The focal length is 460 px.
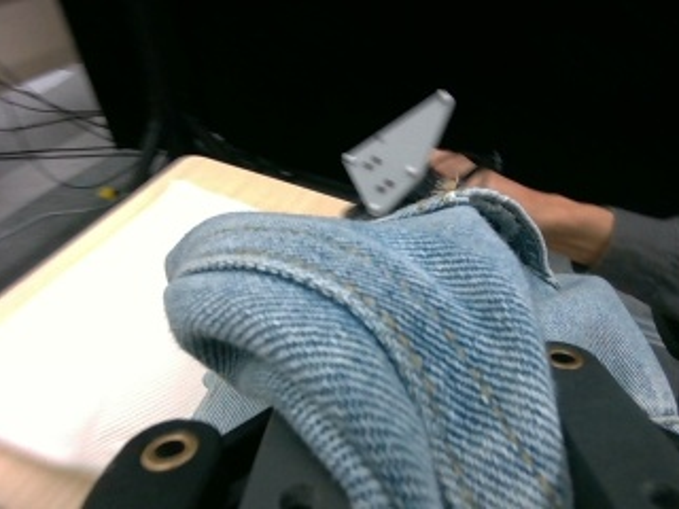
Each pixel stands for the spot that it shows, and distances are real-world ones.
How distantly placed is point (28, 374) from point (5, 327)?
74 millimetres

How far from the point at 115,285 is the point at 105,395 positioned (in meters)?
0.148

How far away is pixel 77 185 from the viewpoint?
191.6 centimetres

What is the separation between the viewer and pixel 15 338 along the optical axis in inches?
20.04

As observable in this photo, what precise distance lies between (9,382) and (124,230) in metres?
0.231

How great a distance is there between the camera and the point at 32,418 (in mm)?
446

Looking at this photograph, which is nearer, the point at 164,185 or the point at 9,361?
the point at 9,361

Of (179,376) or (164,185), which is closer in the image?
(179,376)

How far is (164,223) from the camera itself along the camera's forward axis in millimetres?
649

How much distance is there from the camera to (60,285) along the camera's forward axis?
564mm

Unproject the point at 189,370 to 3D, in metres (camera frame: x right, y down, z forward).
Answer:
(-0.153, 0.119, 0.487)

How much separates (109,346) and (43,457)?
0.116 meters

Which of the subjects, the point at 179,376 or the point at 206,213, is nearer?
the point at 179,376

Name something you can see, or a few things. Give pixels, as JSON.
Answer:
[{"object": "denim", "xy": [376, 319]}]

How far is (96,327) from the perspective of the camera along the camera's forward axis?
1.710 ft

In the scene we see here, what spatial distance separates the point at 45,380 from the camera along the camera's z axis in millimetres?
474

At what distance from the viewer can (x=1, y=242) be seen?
1675mm

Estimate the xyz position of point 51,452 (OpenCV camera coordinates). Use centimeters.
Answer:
(-25.2, 17.5, 42.5)
